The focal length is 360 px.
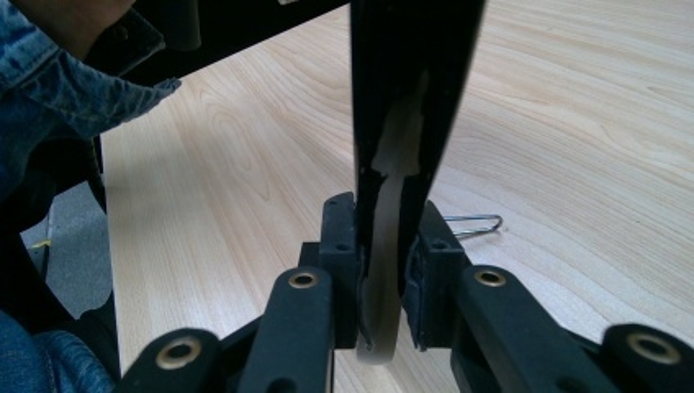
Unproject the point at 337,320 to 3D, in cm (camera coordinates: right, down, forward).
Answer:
(-0.2, 2.7, 7.7)

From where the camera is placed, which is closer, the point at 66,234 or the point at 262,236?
the point at 262,236

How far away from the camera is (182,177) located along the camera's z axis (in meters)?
0.327

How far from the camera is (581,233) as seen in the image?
0.205m

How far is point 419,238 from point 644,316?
0.158 m

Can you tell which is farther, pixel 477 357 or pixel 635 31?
pixel 635 31

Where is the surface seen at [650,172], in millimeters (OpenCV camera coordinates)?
(192, -15, 223)

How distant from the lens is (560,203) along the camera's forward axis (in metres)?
0.221

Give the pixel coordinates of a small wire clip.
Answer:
[475,223]

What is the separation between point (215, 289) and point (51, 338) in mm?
178

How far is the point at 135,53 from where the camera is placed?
0.790ft

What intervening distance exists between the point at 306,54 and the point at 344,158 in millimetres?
222

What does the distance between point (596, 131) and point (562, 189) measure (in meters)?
0.067

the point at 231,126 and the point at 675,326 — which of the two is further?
the point at 231,126

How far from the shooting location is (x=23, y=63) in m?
0.199

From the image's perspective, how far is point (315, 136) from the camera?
327 mm

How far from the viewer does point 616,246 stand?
195mm

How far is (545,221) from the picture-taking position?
0.215m
